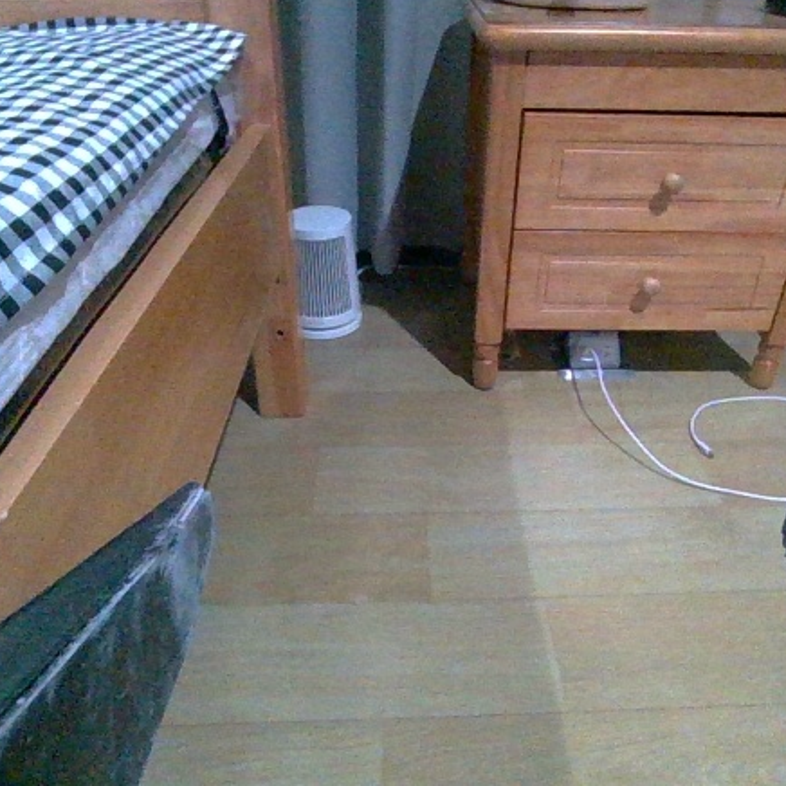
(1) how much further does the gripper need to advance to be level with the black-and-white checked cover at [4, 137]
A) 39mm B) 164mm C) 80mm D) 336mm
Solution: D
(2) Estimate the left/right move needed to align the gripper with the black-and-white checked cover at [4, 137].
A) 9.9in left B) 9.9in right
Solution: A
